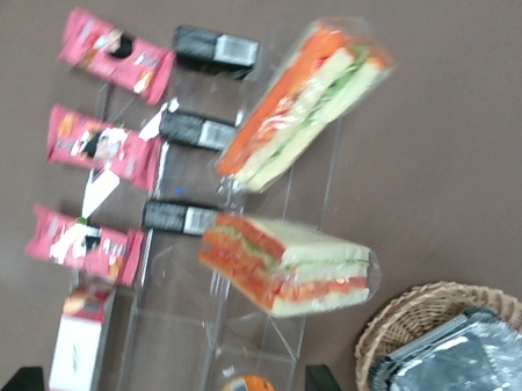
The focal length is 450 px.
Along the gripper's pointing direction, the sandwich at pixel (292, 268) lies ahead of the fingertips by 14 cm.
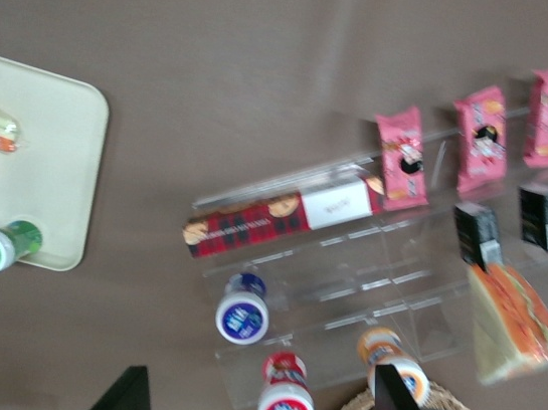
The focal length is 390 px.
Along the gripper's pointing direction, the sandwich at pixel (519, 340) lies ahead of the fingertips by 20 cm.
